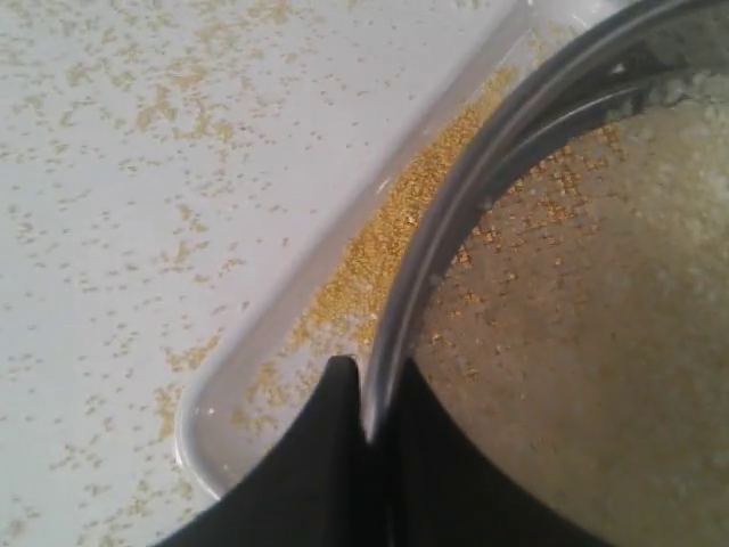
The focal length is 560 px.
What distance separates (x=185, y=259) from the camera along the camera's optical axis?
22.3 cm

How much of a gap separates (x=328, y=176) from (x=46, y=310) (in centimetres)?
12.0

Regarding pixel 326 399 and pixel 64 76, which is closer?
pixel 326 399

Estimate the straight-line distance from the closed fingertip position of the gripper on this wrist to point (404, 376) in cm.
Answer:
1.9

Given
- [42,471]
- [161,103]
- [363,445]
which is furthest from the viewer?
[161,103]

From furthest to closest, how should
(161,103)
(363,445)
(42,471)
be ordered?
(161,103)
(42,471)
(363,445)

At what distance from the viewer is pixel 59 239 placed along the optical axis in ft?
0.725

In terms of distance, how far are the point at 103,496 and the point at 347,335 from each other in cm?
10.4

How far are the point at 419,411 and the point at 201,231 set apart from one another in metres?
0.157

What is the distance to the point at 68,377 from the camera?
21.0 centimetres

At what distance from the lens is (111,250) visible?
8.72 inches

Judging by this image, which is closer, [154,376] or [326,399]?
[326,399]

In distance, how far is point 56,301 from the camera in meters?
0.216

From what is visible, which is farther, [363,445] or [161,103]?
[161,103]

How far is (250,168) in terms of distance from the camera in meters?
0.233

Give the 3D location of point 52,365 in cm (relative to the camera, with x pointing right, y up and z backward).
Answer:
(-11.6, -4.4, -21.1)

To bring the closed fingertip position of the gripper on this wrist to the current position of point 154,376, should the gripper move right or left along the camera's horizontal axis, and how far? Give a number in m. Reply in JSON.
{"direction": "left", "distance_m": 0.081}

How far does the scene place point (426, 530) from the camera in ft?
0.200

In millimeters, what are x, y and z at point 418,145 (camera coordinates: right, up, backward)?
(23, 43, -236)

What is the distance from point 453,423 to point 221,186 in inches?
6.62

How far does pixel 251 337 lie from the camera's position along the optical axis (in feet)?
0.703

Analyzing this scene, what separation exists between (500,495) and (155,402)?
17.2 cm

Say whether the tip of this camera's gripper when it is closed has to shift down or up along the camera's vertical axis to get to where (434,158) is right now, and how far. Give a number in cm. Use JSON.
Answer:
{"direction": "up", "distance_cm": 6.9}

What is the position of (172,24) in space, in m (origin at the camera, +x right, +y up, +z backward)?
(-0.081, 0.095, -0.240)

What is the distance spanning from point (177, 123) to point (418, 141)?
0.331ft

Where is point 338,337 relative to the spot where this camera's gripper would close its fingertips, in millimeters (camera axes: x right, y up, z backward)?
(-11, -3, -98)

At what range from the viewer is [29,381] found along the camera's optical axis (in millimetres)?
209
